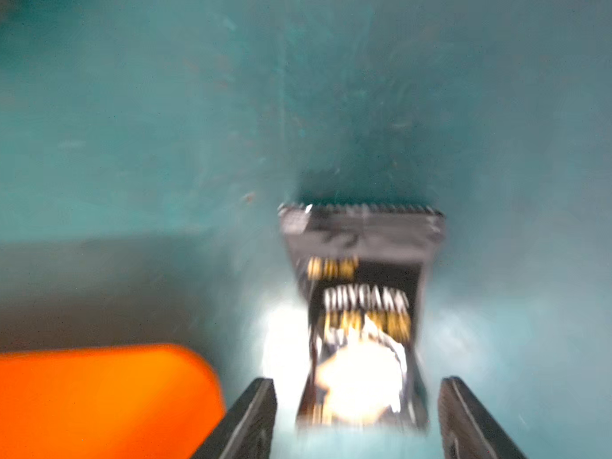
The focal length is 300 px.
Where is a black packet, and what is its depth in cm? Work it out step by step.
Position in the image: (362, 251)
Opposite edges: (355, 425), (362, 205)
Apparent size = sqrt((362 - 355)**2 + (425 - 205)**2) = 220 px
Real size ~ 7.7 cm
Depth = focal length * real size / apparent size = 300 * 7.7 / 220 = 10.5 cm
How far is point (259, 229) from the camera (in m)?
0.11
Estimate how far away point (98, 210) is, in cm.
11.3
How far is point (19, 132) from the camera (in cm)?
10.7
